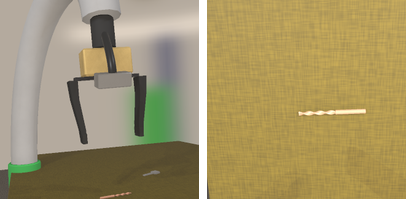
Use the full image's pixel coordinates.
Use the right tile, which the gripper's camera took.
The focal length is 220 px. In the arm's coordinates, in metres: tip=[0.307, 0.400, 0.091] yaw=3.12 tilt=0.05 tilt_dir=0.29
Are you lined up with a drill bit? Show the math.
Drill bit: at (334, 112)
Going straight down, the gripper lands at: (332, 114)
Error right in the image ≈ 0.002 m
Error up in the image ≈ 0.003 m
Image right, in the arm's axes = (cos(yaw), sin(yaw)) = (cos(3.12), sin(3.12)) = (-1.000, 0.022)
Image up, in the arm's axes = (-sin(yaw), cos(yaw)) = (-0.022, -1.000)
Move = error right * image right + error up * image up = 0.002 * (-1.000, 0.022) + 0.003 * (-0.022, -1.000) = (-0.002, -0.003) m
New position = tip + move = (0.307, 0.400) + (-0.002, -0.003) = (0.305, 0.397) m
Distance to move = sqrt((-0.002)^2 + (-0.003)^2) = 0.004 m
Lined up (within 0.02 m)? 0.004 < 0.02, so yes
